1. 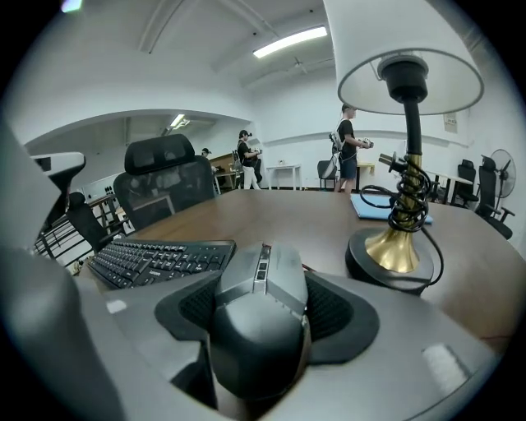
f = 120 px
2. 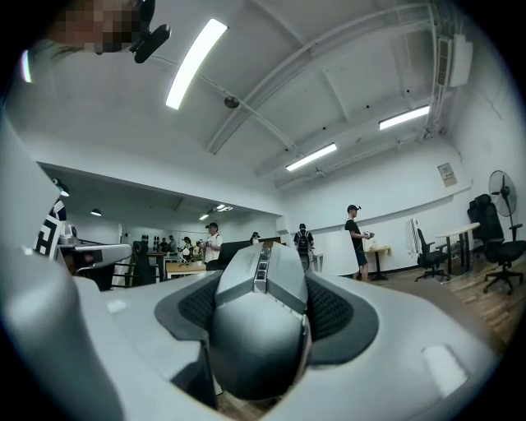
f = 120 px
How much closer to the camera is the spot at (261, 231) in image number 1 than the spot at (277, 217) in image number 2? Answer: 445.2 centimetres.
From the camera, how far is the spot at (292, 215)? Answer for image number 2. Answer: ~447.7 centimetres.
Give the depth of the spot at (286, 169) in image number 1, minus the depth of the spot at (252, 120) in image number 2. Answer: 143.3 centimetres.
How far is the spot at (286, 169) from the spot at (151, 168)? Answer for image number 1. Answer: ~359.4 centimetres.
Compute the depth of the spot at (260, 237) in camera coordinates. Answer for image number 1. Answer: ~25.0 centimetres.
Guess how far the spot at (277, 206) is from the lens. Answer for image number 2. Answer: ~441.9 centimetres.
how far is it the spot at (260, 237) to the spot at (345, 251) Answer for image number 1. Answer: ~15.7 centimetres.
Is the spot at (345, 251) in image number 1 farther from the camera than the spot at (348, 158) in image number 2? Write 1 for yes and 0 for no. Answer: 0
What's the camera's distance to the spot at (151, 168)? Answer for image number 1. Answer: ~47.8 centimetres.
